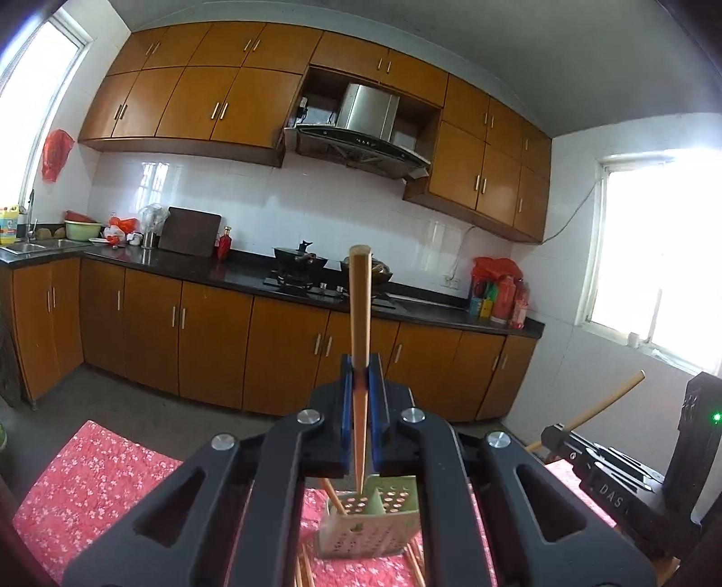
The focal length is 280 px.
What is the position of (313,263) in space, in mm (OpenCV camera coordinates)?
(-249, -169, 1478)

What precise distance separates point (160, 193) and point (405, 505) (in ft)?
7.11

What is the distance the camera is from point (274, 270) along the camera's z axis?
1.72 meters

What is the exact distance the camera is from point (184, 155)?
149.7cm

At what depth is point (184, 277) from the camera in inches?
45.31

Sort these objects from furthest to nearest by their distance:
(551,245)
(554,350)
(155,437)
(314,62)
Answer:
(551,245), (554,350), (314,62), (155,437)

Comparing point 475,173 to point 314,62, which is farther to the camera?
point 475,173

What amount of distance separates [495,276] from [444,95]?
137.5 centimetres

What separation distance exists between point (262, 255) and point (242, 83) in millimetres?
1144

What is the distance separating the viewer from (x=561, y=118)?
1.46 metres

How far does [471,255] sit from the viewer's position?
2117mm

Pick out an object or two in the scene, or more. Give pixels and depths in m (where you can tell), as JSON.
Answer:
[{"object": "range hood", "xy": [361, 136], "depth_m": 1.314}, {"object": "perforated green utensil holder", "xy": [370, 524], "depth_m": 0.233}, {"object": "dark counter", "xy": [217, 271]}, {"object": "wooden chopstick", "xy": [360, 307]}, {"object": "red floral tablecloth", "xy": [95, 483]}]

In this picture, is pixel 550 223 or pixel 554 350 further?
pixel 550 223

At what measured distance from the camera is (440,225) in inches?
79.21

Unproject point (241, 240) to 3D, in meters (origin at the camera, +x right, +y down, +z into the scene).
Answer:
(-0.790, -0.363, 1.711)

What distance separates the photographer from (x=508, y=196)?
1.70 meters

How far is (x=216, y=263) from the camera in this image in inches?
59.96

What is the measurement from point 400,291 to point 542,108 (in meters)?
1.96
